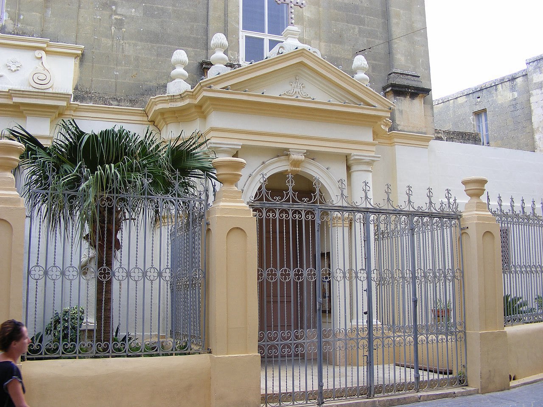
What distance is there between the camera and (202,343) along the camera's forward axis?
6.54 meters

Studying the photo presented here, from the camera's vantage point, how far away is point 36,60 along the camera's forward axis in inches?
400

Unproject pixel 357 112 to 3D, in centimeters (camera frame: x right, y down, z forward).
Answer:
(155, -165, 1052)

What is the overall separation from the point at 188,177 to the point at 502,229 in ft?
16.3

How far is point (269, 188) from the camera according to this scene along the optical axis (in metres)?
11.7

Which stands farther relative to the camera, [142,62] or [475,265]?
[142,62]

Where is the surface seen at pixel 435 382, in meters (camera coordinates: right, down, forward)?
(2.19, 2.39, 7.78)

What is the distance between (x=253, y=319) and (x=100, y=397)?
1.78 meters

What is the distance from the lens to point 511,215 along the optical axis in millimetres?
8852

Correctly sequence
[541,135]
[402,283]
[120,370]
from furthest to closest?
1. [541,135]
2. [402,283]
3. [120,370]

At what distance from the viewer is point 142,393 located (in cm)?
603

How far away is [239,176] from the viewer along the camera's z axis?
6816 mm

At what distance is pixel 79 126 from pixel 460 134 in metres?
8.74

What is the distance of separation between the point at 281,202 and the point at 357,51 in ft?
23.2

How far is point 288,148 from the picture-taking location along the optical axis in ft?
33.4

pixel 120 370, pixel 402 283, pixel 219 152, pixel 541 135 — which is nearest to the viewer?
pixel 120 370

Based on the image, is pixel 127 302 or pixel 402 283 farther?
pixel 402 283

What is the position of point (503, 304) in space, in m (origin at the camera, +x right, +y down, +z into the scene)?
(3.31, 1.44, 8.31)

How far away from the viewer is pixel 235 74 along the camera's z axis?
9.80 m

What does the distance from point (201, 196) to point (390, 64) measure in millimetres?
7798

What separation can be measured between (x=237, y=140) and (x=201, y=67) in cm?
253

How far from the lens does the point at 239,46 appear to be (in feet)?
39.8
